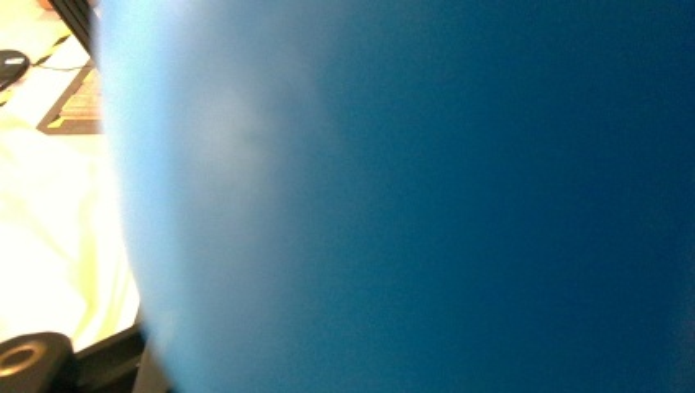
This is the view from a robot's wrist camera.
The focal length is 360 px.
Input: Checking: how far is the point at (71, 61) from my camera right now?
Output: 153.1cm
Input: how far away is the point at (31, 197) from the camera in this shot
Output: 31.1cm
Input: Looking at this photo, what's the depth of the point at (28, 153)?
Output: 34.0cm
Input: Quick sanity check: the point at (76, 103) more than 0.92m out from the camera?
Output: yes
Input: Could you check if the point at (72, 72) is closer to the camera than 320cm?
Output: yes
